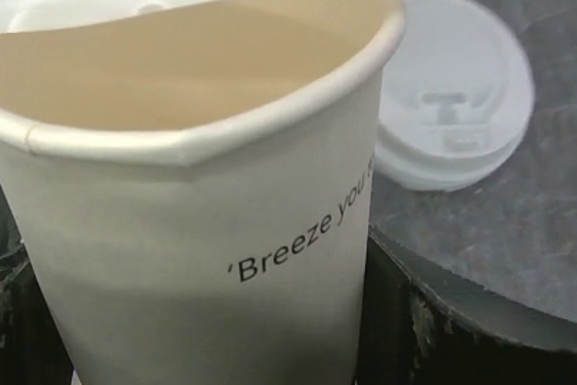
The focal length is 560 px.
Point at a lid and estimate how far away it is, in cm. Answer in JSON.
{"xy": [458, 79], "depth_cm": 23.7}
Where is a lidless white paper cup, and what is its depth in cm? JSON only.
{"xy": [194, 239], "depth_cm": 6.8}
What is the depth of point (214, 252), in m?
0.07
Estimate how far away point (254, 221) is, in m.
0.07
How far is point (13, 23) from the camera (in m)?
0.07
